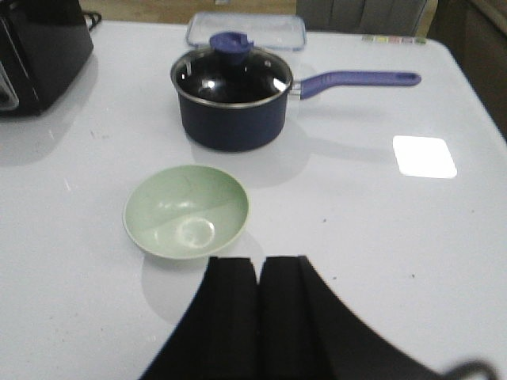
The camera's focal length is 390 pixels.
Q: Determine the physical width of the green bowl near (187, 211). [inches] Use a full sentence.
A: Side to side, the width of the green bowl near (187, 211) is about 5.3 in.
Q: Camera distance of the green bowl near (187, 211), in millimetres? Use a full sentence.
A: The z-distance from the camera to the green bowl near (187, 211) is 494 mm.
